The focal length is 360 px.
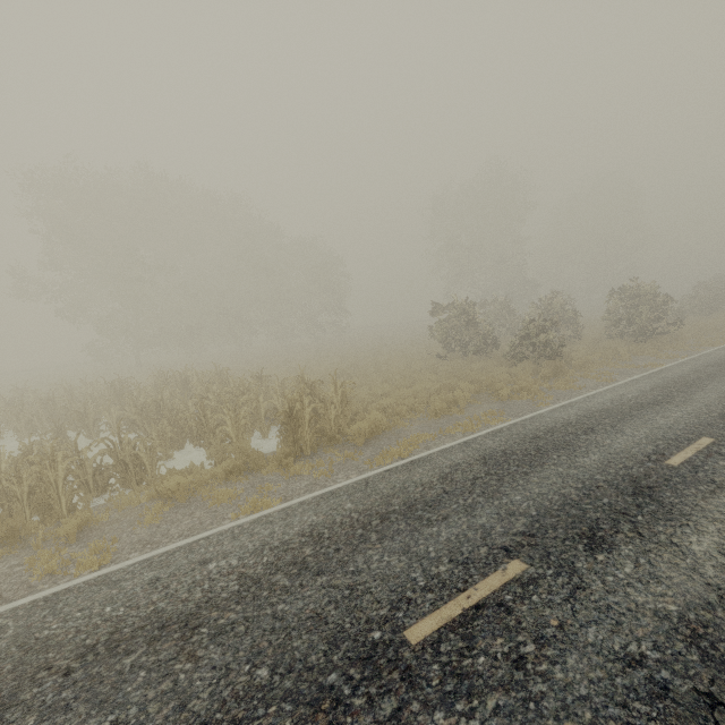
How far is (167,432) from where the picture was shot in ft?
35.1

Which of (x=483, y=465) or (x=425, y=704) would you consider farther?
(x=483, y=465)

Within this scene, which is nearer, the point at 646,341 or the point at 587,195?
the point at 646,341

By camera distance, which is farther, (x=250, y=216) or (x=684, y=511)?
(x=250, y=216)

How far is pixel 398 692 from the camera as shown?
3.12 m

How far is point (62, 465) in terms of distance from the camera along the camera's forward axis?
7758 mm

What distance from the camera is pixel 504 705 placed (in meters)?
2.95

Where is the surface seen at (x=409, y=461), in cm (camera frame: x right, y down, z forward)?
(103, 218, 798)

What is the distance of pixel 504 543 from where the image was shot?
15.9 ft

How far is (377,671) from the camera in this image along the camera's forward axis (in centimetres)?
332

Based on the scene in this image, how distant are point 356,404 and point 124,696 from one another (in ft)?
30.7

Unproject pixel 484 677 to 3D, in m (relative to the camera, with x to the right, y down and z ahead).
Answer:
(1.06, 2.76, 3.17)

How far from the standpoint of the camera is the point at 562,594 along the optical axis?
3.95 metres

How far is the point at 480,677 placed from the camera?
317 cm

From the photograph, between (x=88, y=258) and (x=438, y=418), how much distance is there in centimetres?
3318

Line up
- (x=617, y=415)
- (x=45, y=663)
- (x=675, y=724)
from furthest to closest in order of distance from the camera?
(x=617, y=415) → (x=45, y=663) → (x=675, y=724)

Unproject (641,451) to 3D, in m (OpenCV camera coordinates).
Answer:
(5.43, 1.73, 7.05)

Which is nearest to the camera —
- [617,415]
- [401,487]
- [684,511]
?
[684,511]

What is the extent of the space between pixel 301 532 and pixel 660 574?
4.60 meters
